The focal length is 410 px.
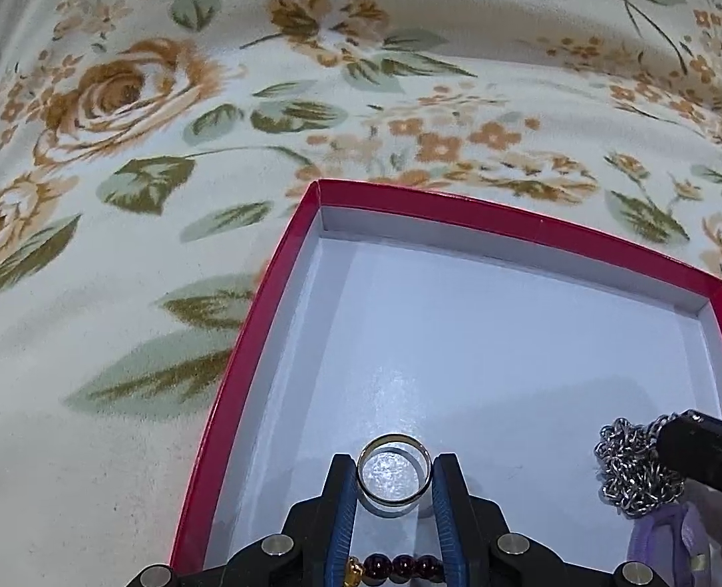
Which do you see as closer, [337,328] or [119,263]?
[337,328]

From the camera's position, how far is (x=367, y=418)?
13.4 centimetres

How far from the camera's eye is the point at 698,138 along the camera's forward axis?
0.295 meters

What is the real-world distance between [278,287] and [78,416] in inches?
3.95

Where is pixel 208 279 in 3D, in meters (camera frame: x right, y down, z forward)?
(-0.068, -0.008, 0.174)

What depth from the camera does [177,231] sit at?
0.213 meters

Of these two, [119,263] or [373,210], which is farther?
[119,263]

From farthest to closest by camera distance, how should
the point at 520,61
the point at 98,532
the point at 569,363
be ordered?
1. the point at 520,61
2. the point at 569,363
3. the point at 98,532

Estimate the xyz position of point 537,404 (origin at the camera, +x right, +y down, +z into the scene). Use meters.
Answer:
(0.065, 0.040, 0.138)

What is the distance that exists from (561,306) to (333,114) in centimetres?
20.6

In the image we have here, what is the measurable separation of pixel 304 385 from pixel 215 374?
34 millimetres

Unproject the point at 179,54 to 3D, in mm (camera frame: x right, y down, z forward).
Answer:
(-159, -214, 289)

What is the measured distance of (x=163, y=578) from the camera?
60mm

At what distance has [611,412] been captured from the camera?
0.444 ft

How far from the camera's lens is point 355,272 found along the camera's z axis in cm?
17.4

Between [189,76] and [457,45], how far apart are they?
0.772 ft

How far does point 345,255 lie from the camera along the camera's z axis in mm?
179

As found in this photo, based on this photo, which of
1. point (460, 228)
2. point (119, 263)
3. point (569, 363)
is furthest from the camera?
point (119, 263)

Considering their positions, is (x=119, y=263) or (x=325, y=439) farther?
(x=119, y=263)

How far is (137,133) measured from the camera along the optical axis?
0.277m

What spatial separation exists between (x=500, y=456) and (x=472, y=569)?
0.067m

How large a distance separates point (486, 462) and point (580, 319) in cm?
8.2

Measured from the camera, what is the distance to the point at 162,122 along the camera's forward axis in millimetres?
280
